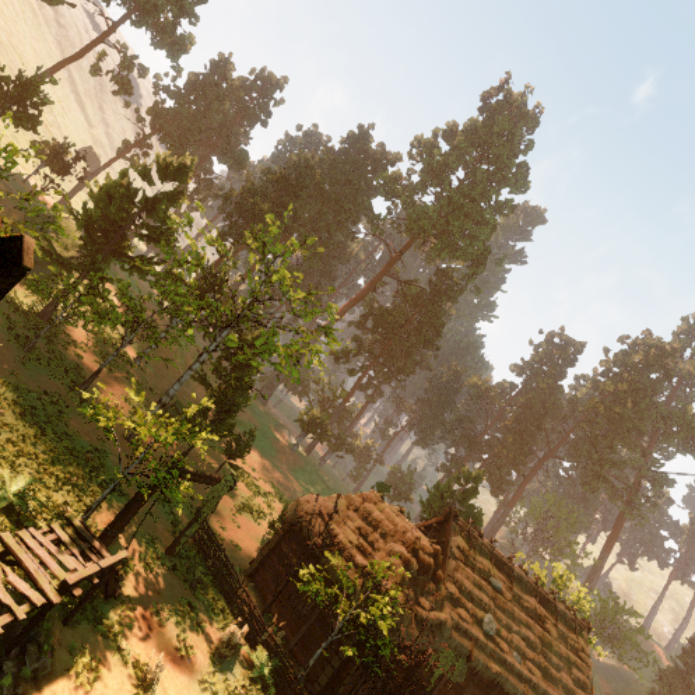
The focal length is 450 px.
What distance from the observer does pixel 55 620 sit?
1121cm

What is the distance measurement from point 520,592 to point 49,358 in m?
29.7

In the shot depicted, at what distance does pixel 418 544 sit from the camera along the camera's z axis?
20.3 m

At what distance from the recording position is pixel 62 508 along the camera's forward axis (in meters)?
14.5

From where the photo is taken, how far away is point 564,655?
90.8ft

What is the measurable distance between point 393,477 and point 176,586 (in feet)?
174

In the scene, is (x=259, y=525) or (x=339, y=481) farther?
(x=339, y=481)

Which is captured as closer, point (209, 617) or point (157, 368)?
point (209, 617)

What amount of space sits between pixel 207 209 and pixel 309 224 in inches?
881

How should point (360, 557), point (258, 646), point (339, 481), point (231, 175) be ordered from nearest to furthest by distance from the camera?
point (258, 646)
point (360, 557)
point (339, 481)
point (231, 175)

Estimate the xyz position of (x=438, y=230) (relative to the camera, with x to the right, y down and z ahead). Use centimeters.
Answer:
(1131, -1490, 5520)

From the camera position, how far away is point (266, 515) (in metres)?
30.2

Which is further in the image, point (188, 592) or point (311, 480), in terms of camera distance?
point (311, 480)

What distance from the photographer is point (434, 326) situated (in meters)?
60.2

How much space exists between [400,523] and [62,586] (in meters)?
14.4

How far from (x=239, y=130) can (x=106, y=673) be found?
62922 millimetres

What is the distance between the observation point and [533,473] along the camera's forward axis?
64870mm

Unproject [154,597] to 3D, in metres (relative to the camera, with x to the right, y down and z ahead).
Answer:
(-6.38, 8.15, 15.33)

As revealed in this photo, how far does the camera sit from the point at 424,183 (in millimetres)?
54863

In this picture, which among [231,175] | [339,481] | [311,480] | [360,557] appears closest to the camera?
[360,557]

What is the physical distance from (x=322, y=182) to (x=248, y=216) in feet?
47.2

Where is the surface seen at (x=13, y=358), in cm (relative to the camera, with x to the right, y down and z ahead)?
(-1607, 46, 2110)

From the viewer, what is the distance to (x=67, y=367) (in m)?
24.7
